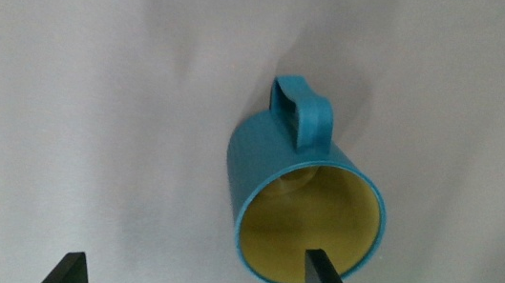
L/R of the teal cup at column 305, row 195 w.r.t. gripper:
right
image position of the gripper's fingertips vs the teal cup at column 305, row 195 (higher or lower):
lower
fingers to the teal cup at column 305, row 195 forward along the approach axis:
10 cm
